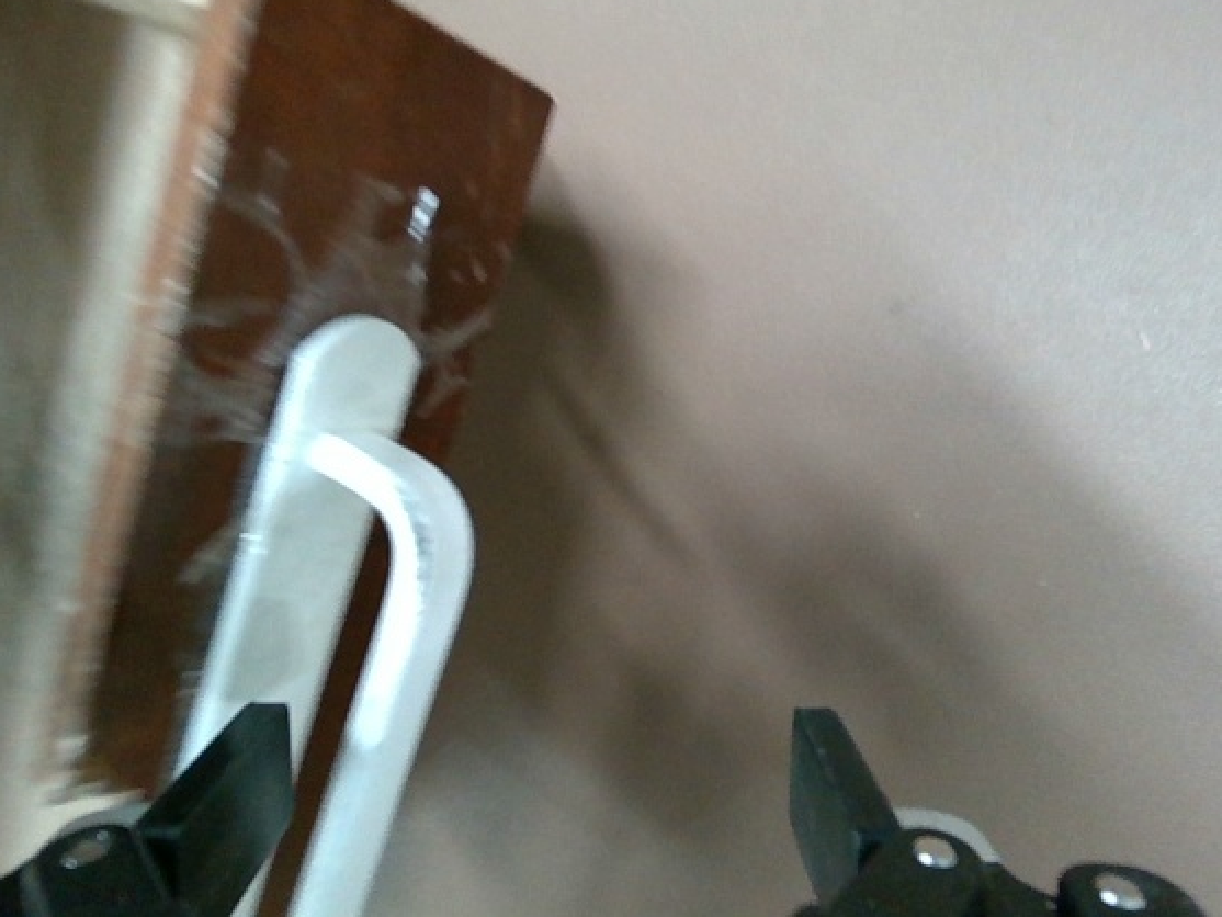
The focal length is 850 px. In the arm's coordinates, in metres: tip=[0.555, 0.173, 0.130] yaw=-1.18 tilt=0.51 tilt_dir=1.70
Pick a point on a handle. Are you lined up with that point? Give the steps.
Handle: pixel (413, 624)
Spot straight below the gripper: (755, 542)
Gap right in the picture ≈ -0.012 m
Gap up in the picture ≈ 0.015 m (measured parallel to the ground, though from here the point appears below the landing spot)
Picture right, in the arm's axes = (cos(yaw), sin(yaw)) = (cos(-1.18), sin(-1.18)) = (0.381, -0.925)
Picture up, in the arm's axes = (-sin(yaw), cos(yaw)) = (0.925, 0.381)
Move = gap right · picture right + gap up · picture up = -0.012 · (0.381, -0.925) + 0.015 · (0.925, 0.381) = (0.009, 0.017) m
Target = tip + move = (0.555, 0.173) + (0.009, 0.017) = (0.564, 0.190) m
Distance to move = √(0.009² + 0.017²) = 0.019 m
Lined up (within 0.02 m)? 0.019 < 0.02, so yes
